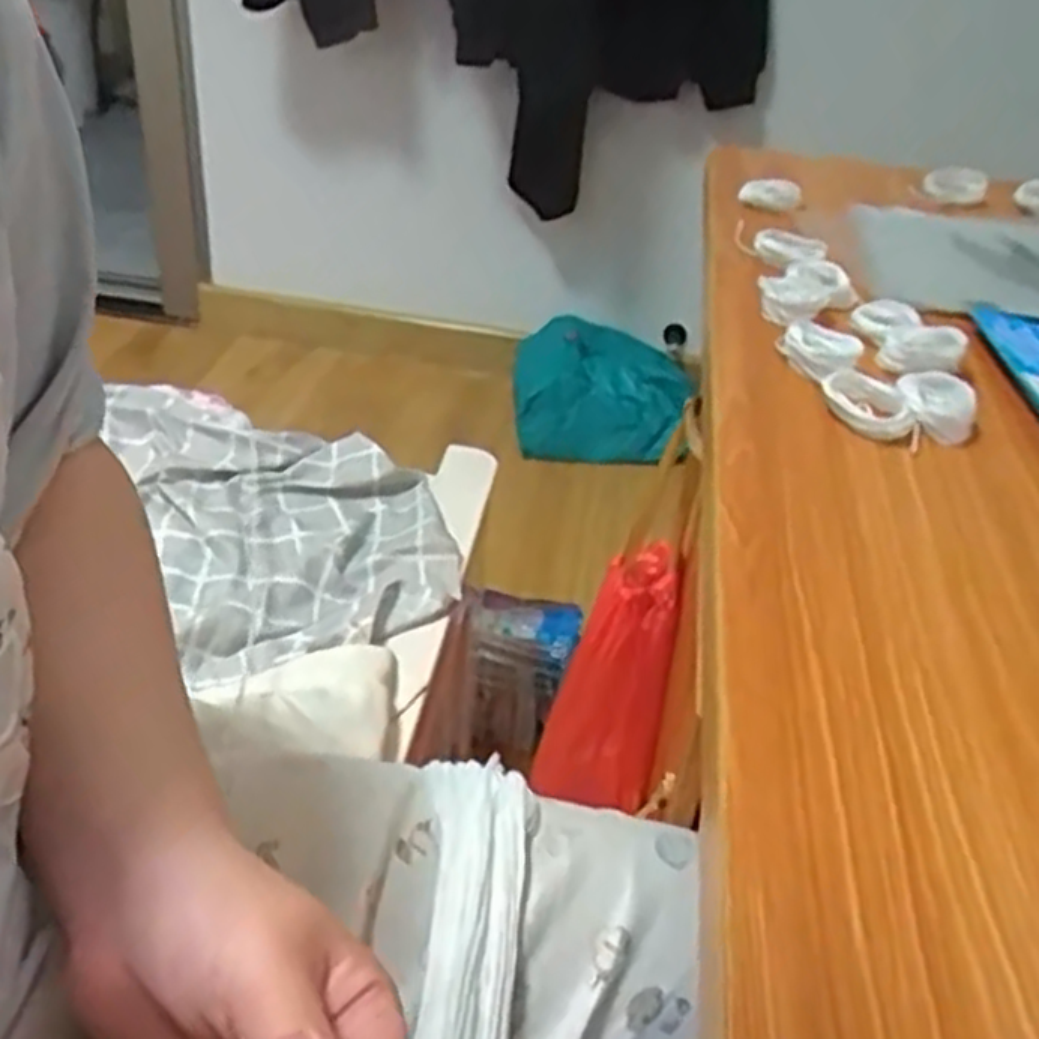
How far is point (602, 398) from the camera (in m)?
1.668
